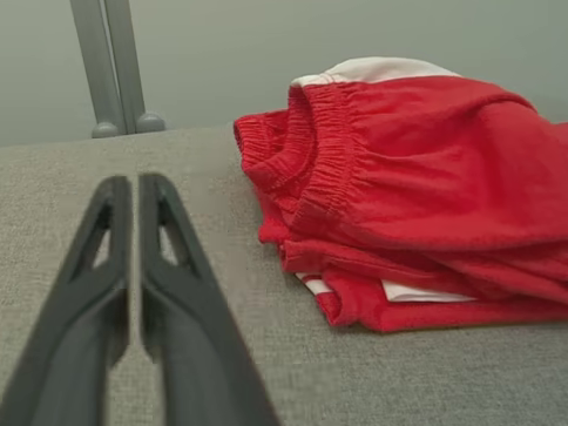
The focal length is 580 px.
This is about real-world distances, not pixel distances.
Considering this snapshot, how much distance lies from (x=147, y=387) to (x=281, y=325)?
7.0 centimetres

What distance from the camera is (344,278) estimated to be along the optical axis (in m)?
0.296

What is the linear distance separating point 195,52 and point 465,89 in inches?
17.54

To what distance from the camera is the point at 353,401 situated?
0.260m

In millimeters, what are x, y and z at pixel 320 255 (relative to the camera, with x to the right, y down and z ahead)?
(16, 19, 294)

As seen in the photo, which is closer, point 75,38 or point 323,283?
point 323,283

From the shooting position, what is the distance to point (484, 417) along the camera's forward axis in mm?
262

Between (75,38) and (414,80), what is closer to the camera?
(414,80)

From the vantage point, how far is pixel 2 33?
639mm

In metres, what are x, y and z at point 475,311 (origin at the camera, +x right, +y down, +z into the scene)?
(0.081, 0.042, 0.296)

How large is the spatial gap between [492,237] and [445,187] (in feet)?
0.102

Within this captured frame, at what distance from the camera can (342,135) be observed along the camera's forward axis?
320 millimetres

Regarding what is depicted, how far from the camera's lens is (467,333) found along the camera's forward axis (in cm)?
29.4

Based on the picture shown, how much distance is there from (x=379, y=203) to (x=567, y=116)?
0.263m

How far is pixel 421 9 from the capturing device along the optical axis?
737mm

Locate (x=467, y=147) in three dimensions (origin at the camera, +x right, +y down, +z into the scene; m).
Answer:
(0.088, -0.034, 0.322)

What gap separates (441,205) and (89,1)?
0.518 meters

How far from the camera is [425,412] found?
261 millimetres

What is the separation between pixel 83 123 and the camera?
73.5 cm

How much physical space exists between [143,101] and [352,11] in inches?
10.90
